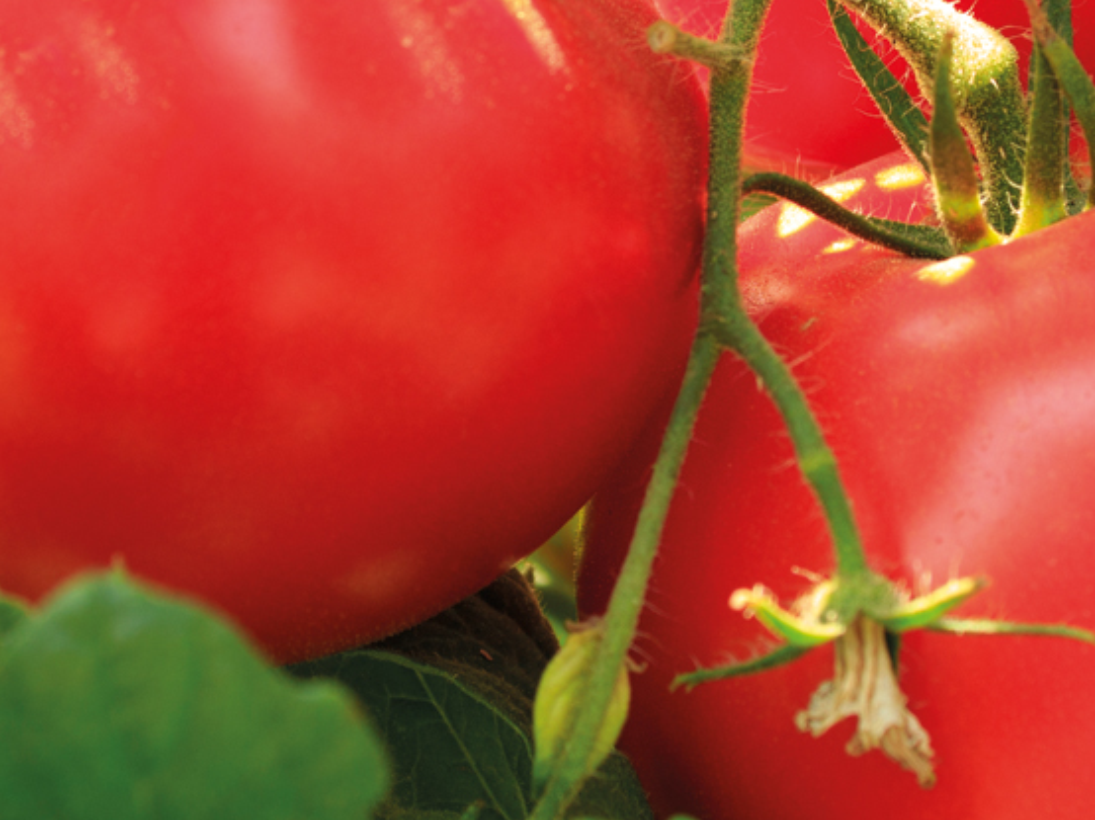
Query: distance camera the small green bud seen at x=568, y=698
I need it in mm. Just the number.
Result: 233
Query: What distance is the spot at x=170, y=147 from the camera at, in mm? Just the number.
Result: 219
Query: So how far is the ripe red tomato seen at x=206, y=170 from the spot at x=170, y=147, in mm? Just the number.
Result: 3
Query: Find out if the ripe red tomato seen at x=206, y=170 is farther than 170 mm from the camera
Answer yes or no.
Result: Yes
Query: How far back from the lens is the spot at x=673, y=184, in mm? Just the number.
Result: 247
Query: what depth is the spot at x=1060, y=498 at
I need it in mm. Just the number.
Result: 235
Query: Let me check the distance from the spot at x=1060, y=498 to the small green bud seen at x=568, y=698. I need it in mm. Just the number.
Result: 43
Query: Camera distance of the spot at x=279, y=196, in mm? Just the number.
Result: 220
